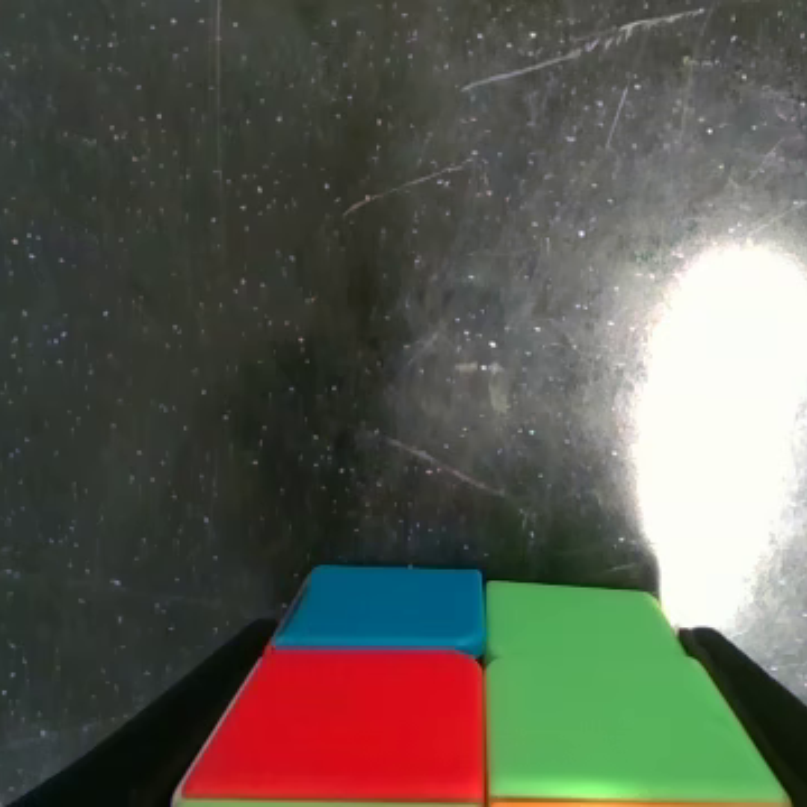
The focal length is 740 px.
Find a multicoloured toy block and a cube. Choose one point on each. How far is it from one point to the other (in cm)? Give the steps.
Multicoloured toy block: at (373, 718), depth ≈ 7.2 cm
Cube: at (368, 606), depth ≈ 9.5 cm
Offset across the image ≈ 0.7 cm
Depth offset = 9.5 − 7.2 = 2.3 cm
Straight-line distance = √(offset across the image² + depth offset²) = √(0.7² + 2.3²) = 2.4 cm
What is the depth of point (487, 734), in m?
0.07
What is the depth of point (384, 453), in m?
0.11
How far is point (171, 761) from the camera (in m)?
0.07
